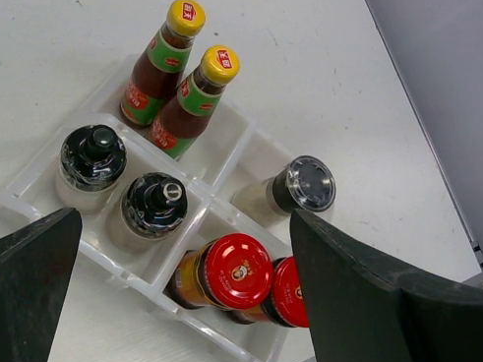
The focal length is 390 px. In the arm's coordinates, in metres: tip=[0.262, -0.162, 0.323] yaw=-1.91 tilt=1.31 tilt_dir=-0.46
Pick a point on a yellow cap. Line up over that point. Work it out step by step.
Yellow cap: at (186, 15)
Going straight down, the gripper lands at: (72, 291)
Offset right in the image: about 0.041 m
Offset up in the image: about 0.212 m
Image right, in the arm's axes = (cos(yaw), sin(yaw)) = (cos(-1.91), sin(-1.91)) = (-0.333, -0.943)
Image up, in the arm's axes = (-sin(yaw), cos(yaw)) = (0.943, -0.333)
Move = offset right * image right + offset up * image up = 0.041 * (-0.333, -0.943) + 0.212 * (0.943, -0.333) = (0.186, -0.109) m
New position = tip + move = (0.262, -0.162) + (0.186, -0.109) = (0.448, -0.271) m
Length of the move = sqrt(0.186^2 + (-0.109)^2) = 0.216 m
Already lined up (within 0.02 m)? 0.216 >= 0.02, so no
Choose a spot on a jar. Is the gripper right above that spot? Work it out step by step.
Jar: at (227, 275)
Going straight down, the gripper lands at: (72, 291)
Offset right in the image: about 0.110 m
Offset up in the image: about 0.005 m
Image right, in the arm's axes = (cos(yaw), sin(yaw)) = (cos(-1.91), sin(-1.91)) = (-0.333, -0.943)
Image up, in the arm's axes = (-sin(yaw), cos(yaw)) = (0.943, -0.333)
Move = offset right * image right + offset up * image up = 0.110 * (-0.333, -0.943) + 0.005 * (0.943, -0.333) = (-0.032, -0.105) m
New position = tip + move = (0.262, -0.162) + (-0.032, -0.105) = (0.230, -0.267) m
Length of the move = sqrt((-0.032)^2 + (-0.105)^2) = 0.110 m
Lined up (within 0.02 m)? 0.110 >= 0.02, so no
